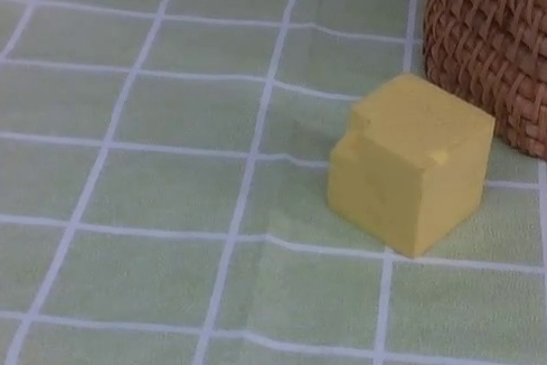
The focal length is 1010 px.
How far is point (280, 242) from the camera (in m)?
0.304
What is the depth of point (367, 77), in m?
0.369
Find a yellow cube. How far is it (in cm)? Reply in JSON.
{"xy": [412, 162], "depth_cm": 27.9}
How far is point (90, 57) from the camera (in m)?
0.367
